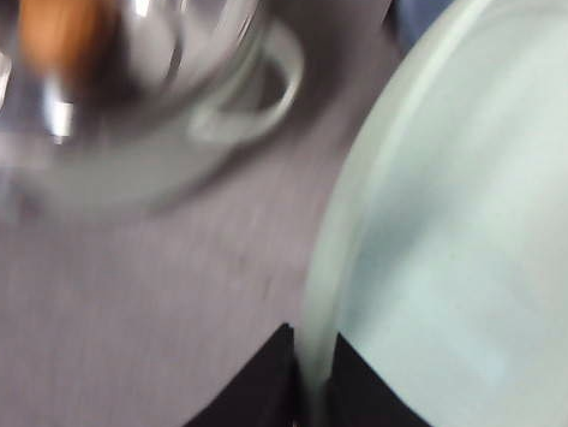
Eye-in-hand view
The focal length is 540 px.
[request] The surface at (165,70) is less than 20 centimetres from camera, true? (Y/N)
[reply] N
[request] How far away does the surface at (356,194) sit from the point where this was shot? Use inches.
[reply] 3.9 inches
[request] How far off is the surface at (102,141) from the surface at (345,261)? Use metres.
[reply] 0.194 metres
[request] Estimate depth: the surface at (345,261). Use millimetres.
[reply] 100 millimetres
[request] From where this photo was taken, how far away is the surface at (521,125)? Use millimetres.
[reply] 161 millimetres
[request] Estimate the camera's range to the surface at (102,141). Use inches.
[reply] 10.3 inches
